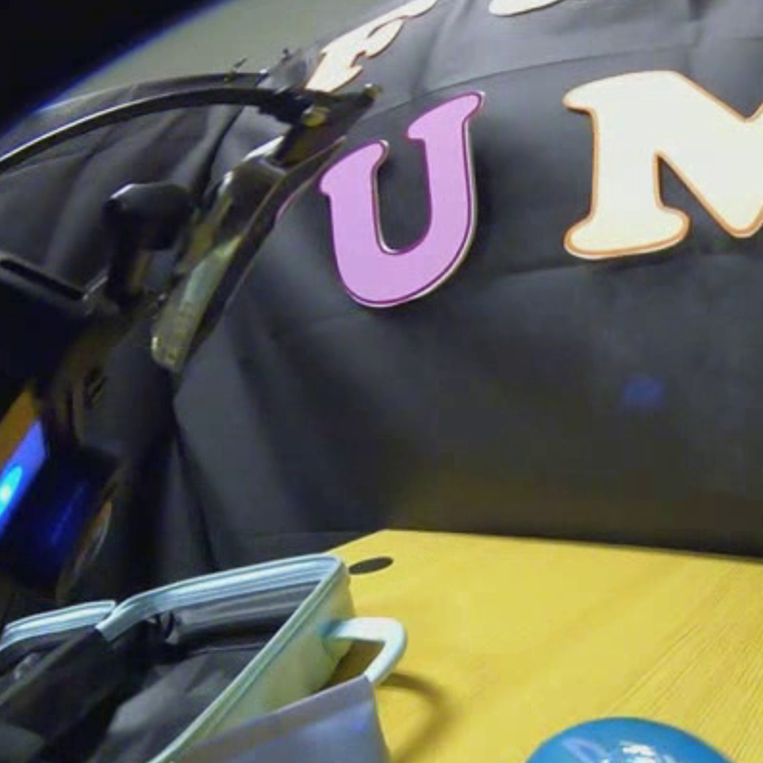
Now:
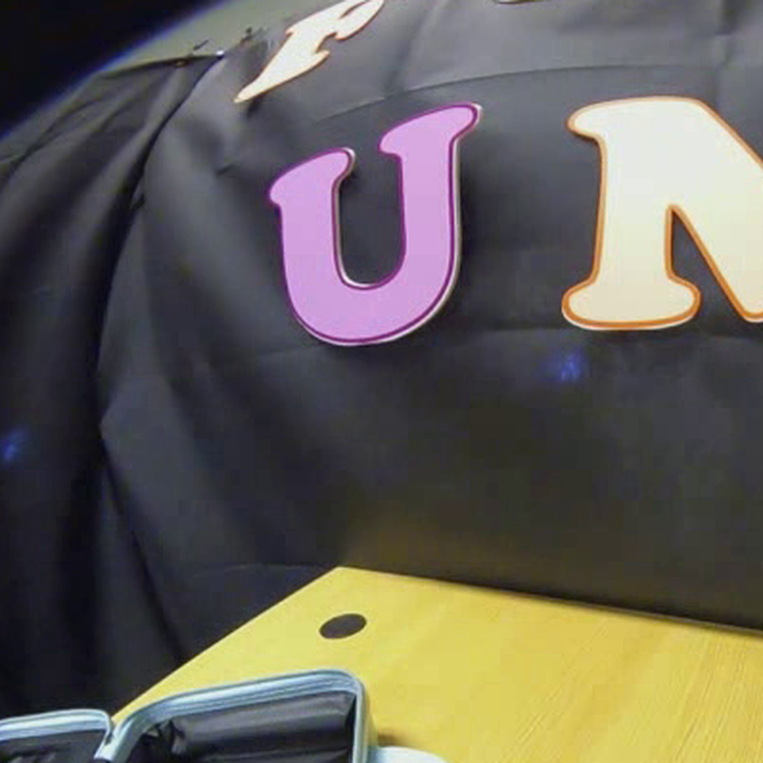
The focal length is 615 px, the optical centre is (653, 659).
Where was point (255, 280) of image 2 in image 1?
[309, 258]
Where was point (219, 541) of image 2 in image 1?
[276, 510]
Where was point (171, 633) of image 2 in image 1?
hidden
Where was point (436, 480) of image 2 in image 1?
[465, 423]
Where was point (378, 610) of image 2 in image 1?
[407, 553]
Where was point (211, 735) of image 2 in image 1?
[205, 624]
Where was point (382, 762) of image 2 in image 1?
[344, 628]
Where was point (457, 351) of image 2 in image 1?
[480, 299]
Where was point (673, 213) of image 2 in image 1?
[659, 158]
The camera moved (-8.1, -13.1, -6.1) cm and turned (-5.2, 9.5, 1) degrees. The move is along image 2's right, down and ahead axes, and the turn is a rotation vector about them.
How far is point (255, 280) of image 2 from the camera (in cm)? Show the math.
Match in image 1: (309, 258)
Lens distortion: too large to triangulate
Depth by eye ≈ 49.2 cm
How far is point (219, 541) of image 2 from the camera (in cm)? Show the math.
Match in image 1: (276, 510)
Lens distortion: too large to triangulate
Depth by eye ≈ 74.9 cm
